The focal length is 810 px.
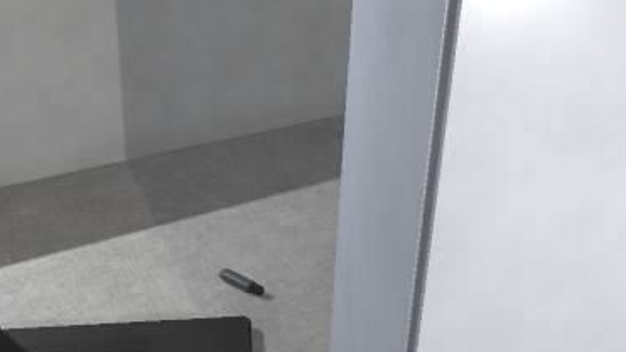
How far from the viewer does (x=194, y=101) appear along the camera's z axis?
101.1cm

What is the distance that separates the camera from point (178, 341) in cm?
71.5

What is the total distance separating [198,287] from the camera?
0.80m

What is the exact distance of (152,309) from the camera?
0.77 m

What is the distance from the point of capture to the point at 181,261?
831 millimetres
